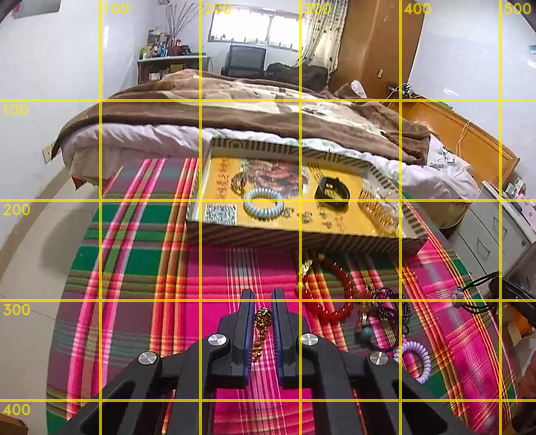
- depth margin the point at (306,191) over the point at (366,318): 17.0 centimeters.
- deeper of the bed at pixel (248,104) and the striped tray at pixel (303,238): The bed.
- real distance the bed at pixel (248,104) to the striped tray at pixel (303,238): 88.8 centimeters.
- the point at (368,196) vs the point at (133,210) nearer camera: The point at (133,210).
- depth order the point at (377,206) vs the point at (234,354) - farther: The point at (377,206).
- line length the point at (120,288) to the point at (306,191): 28.5 centimeters.
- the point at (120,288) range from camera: 17.5 centimeters.
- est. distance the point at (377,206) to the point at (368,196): 2.2 centimeters.
